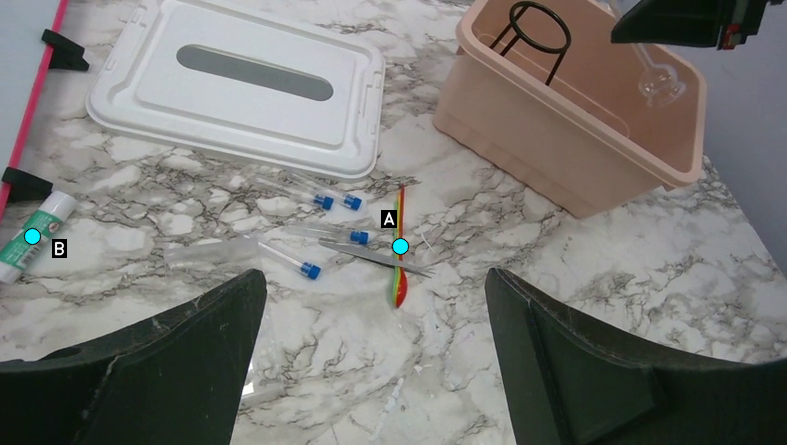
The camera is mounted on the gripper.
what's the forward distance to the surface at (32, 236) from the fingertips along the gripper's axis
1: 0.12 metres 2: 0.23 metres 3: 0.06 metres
1
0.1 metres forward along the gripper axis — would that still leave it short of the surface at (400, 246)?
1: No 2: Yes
2
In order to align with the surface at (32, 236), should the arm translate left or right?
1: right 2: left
2
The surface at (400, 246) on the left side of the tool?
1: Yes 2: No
2
